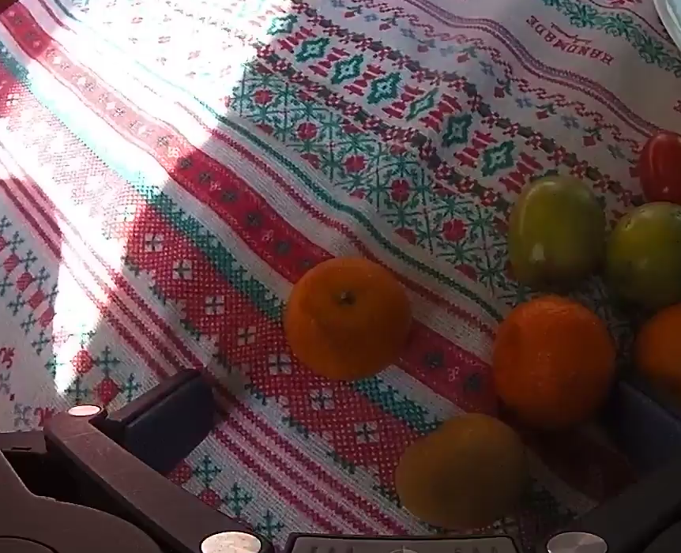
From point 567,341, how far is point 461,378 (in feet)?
0.104

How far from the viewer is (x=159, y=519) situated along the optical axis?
71 millimetres

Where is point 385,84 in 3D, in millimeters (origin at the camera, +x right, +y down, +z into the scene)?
(15, -68, 203)

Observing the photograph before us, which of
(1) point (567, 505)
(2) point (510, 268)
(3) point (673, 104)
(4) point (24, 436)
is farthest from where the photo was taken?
(3) point (673, 104)

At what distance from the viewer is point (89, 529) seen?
0.065m

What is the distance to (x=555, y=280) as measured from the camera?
15.0cm

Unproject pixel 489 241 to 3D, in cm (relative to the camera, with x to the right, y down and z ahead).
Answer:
(4.4, -1.0, 17.1)

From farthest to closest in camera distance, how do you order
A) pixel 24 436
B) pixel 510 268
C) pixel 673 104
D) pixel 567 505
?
pixel 673 104 → pixel 510 268 → pixel 567 505 → pixel 24 436

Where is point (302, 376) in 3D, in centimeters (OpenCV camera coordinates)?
(-1.1, 2.7, 15.8)

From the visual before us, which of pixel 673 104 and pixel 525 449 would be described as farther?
pixel 673 104

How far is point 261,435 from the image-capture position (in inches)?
5.95

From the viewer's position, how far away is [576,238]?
14.8 cm

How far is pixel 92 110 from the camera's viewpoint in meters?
0.211

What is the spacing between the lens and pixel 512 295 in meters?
0.163

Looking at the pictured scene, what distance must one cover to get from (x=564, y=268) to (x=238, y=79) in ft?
0.442

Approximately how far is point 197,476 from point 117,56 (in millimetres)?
171

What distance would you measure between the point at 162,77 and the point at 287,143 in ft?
0.214

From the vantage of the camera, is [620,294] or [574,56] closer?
[620,294]

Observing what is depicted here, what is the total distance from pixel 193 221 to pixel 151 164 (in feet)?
0.104

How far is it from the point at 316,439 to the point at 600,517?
0.092 metres

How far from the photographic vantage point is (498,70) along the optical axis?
20.0 cm

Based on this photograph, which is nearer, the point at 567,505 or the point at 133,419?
the point at 133,419

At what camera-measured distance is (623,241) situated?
0.145 m
